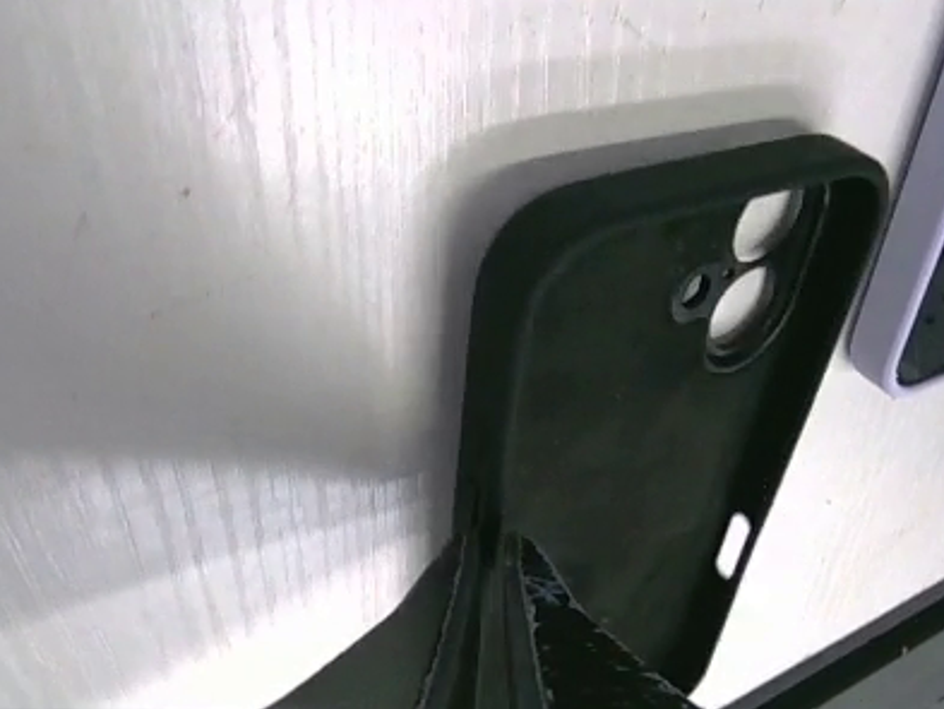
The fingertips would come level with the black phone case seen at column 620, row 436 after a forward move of 27 millimeters.
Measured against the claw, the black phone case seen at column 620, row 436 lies right.
